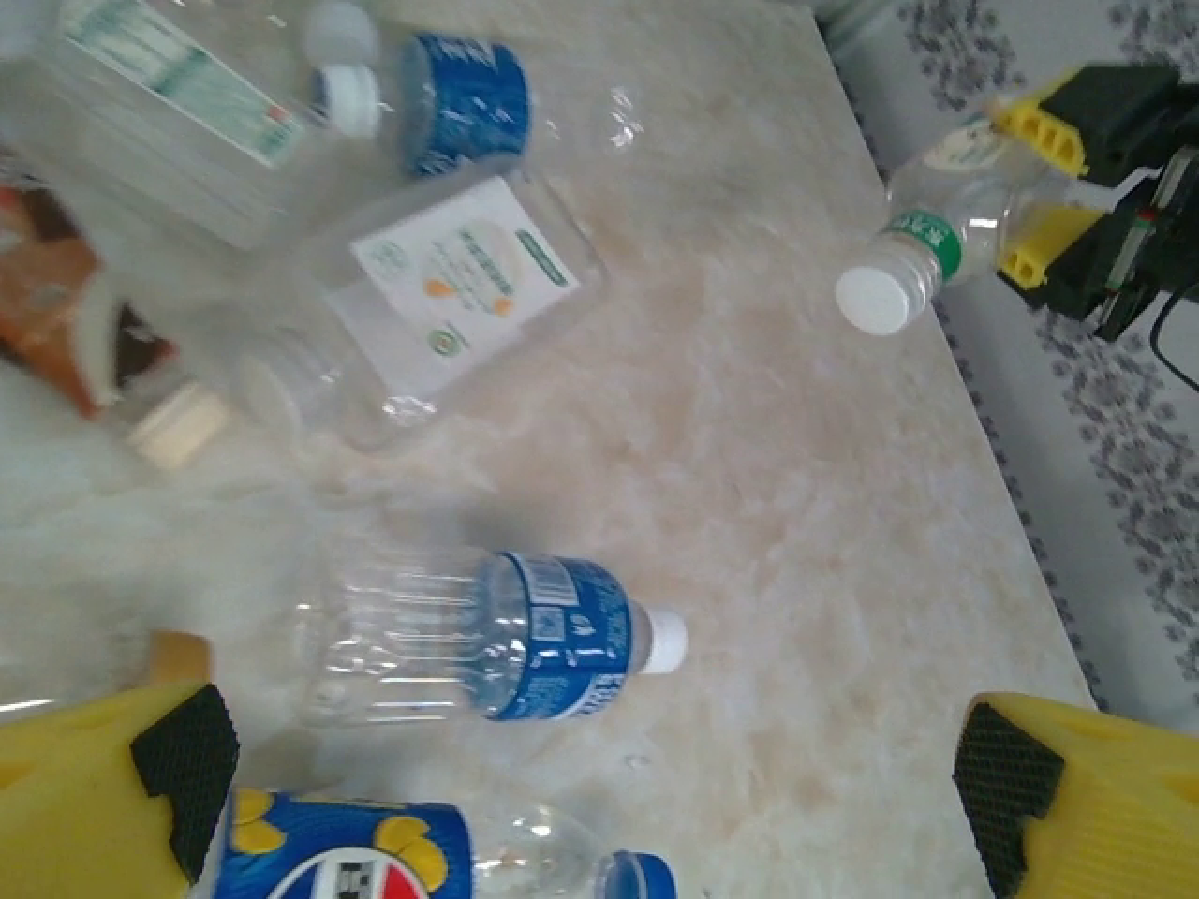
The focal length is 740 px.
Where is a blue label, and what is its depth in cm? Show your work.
Position in the image: (581, 622)
Opposite edges: (561, 716), (570, 561)
Apparent size = sqrt((570 - 561)**2 + (716 - 561)**2) = 155 px
Actual size ~ 5.8 cm
Distance = focal length * actual size / apparent size = 740 * 5.8 / 155 = 27.7 cm
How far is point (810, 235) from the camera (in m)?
0.552
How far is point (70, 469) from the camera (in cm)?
25.2
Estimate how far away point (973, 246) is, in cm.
34.8
